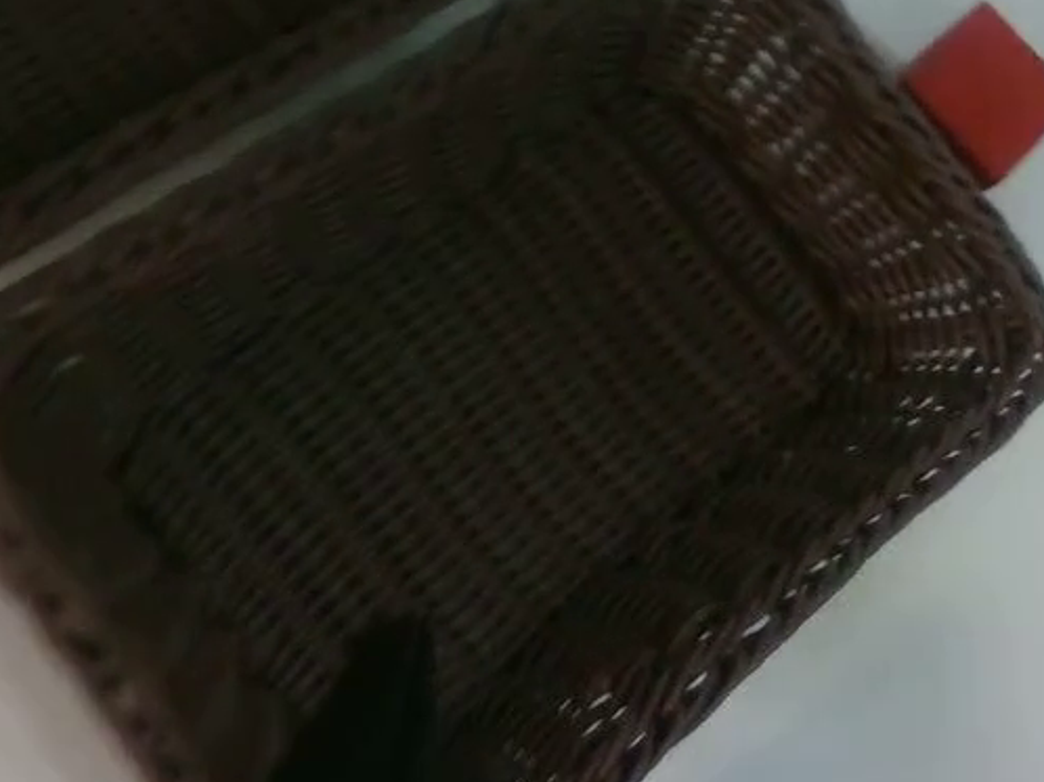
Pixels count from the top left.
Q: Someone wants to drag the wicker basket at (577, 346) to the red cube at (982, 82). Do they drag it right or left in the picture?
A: right
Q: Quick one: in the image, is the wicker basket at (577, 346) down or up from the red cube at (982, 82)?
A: down
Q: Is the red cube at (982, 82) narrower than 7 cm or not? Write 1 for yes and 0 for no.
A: 1
